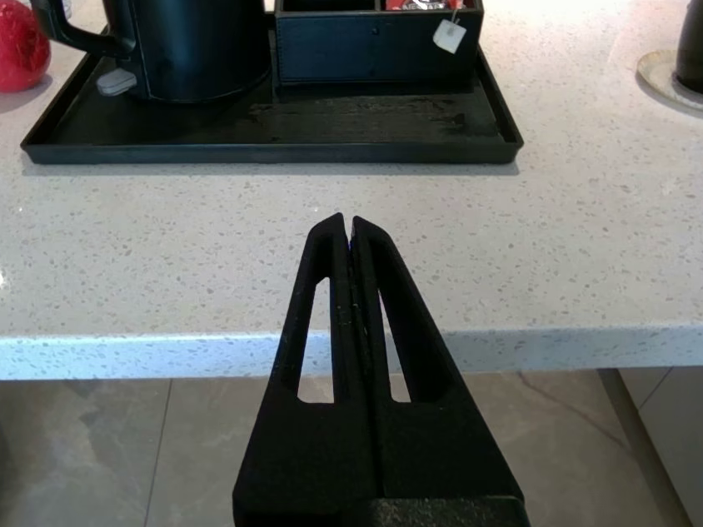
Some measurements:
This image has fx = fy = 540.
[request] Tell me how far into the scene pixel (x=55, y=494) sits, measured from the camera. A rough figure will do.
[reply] 983 mm, roughly.
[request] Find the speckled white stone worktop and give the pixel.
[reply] (x=267, y=241)
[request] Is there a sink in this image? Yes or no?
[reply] No.
